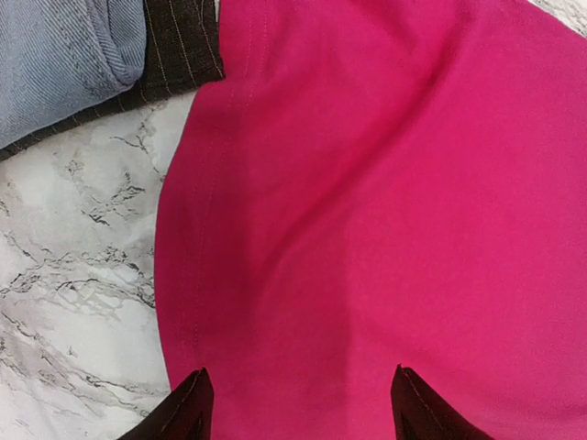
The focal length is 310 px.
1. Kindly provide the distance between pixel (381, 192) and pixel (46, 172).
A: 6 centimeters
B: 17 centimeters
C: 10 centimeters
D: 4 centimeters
B
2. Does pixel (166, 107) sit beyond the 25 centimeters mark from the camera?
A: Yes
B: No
B
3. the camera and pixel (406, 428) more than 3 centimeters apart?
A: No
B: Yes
B
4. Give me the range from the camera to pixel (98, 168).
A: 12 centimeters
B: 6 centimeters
A
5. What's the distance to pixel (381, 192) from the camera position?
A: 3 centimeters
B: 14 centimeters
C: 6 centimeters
B
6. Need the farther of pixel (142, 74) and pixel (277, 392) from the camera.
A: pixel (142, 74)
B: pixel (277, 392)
B
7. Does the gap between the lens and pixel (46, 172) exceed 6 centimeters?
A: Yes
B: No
A
